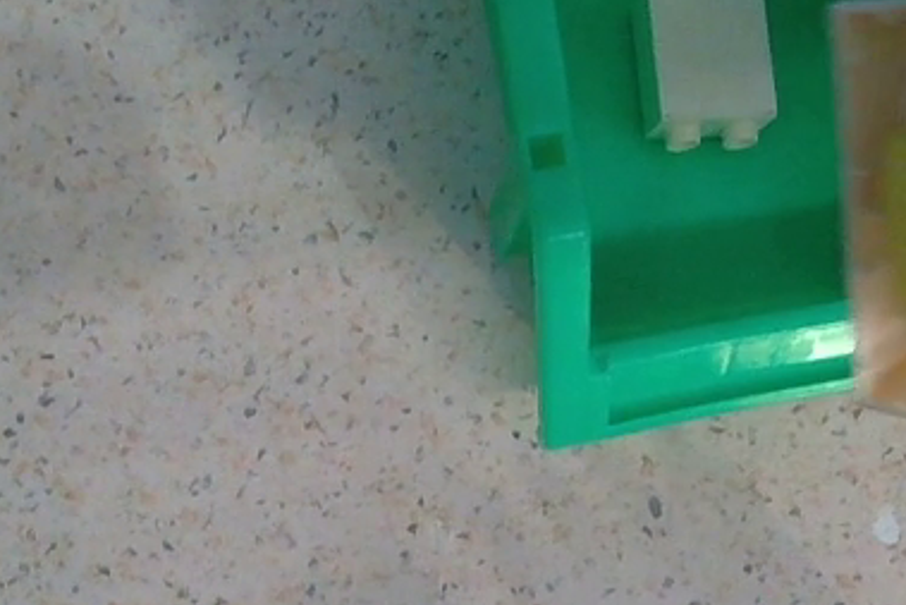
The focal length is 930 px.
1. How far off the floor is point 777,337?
Around 0.046 m.
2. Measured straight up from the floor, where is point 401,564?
Around 0.000 m.
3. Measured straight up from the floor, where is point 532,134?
Around 0.077 m.
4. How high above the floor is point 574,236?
Around 0.077 m.
